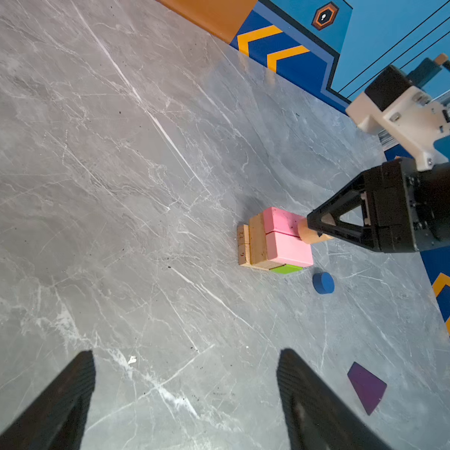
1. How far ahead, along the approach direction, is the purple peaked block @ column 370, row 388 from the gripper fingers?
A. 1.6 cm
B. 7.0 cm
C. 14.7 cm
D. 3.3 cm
C
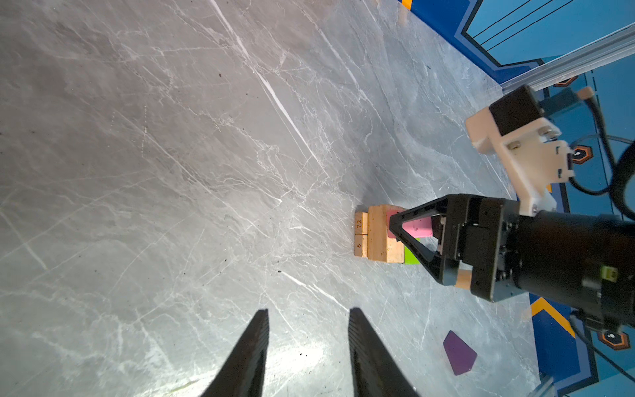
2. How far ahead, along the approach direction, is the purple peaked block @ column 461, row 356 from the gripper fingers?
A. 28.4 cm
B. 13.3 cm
B
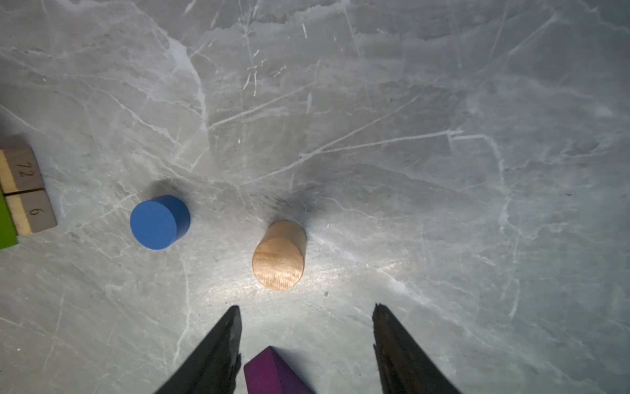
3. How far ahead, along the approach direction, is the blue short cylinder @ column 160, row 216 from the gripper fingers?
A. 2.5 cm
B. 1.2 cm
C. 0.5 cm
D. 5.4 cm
D
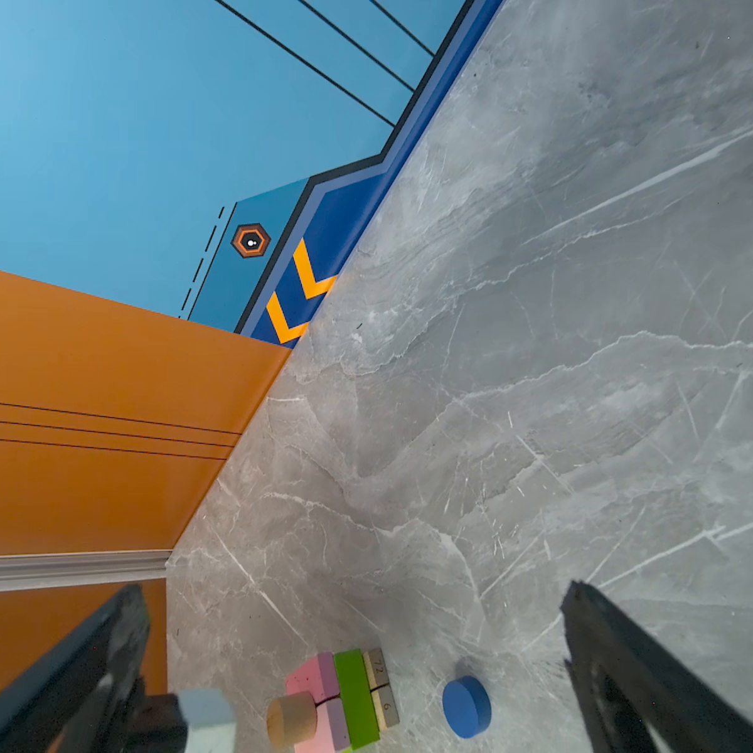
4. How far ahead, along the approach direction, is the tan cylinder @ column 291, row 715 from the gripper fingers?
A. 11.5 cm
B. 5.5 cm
A
